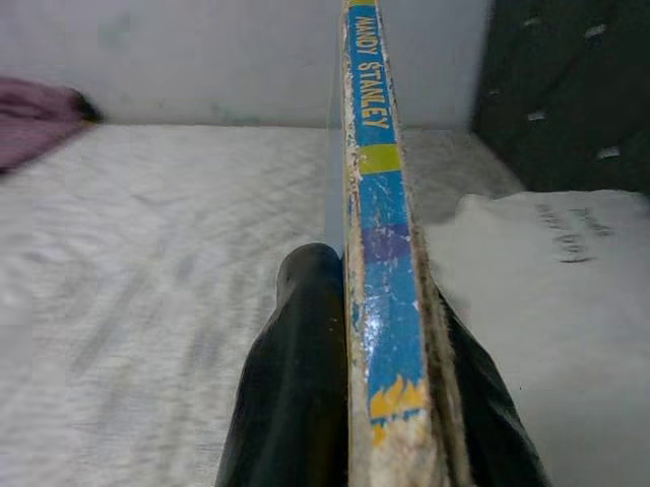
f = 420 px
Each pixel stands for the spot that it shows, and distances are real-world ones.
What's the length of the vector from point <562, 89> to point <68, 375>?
About 987 mm
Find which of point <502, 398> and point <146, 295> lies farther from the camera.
Point <146, 295>
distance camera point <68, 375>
About 513 mm
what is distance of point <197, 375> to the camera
About 516 mm
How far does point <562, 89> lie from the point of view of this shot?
About 828 mm
